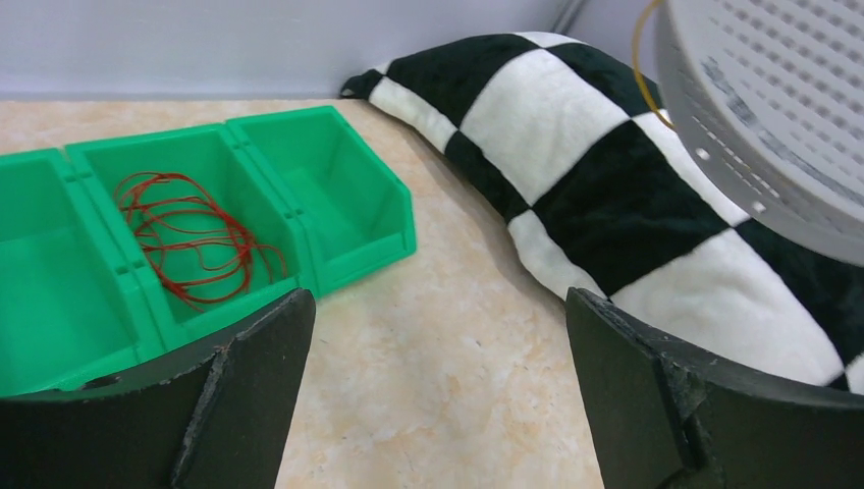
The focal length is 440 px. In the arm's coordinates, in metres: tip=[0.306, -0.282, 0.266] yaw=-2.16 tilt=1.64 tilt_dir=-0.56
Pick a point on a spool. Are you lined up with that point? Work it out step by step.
Spool: pixel (774, 112)
Spot straight below the gripper: below the picture
Offset right in the picture ≈ 0.105 m
Offset up in the picture ≈ 0.062 m
Picture right, in the arm's axes = (cos(yaw), sin(yaw)) = (cos(-2.16), sin(-2.16)) = (-0.556, -0.831)
Picture up, in the arm's axes = (-sin(yaw), cos(yaw)) = (0.831, -0.556)
Move = offset right × picture right + offset up × picture up = 0.105 × (-0.556, -0.831) + 0.062 × (0.831, -0.556) = (-0.007, -0.122) m
Target = tip + move = (0.306, -0.282) + (-0.007, -0.122) = (0.299, -0.404) m
Distance to move = √((-0.007)² + (-0.122)²) = 0.122 m
Lined up (within 0.02 m)? 0.122 ≥ 0.02, so no
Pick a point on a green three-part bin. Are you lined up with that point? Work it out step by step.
Green three-part bin: pixel (336, 183)
Spot straight below the gripper: below the picture
Offset right in the picture ≈ -0.042 m
Offset up in the picture ≈ 0.309 m
Picture right, in the arm's axes = (cos(yaw), sin(yaw)) = (cos(-2.16), sin(-2.16)) = (-0.556, -0.831)
Picture up, in the arm's axes = (-sin(yaw), cos(yaw)) = (0.831, -0.556)
Move = offset right × picture right + offset up × picture up = -0.042 × (-0.556, -0.831) + 0.309 × (0.831, -0.556) = (0.280, -0.137) m
Target = tip + move = (0.306, -0.282) + (0.280, -0.137) = (0.586, -0.419) m
Distance to move = √(0.280² + (-0.137)²) = 0.312 m
Lined up (within 0.02 m)? 0.312 ≥ 0.02, so no
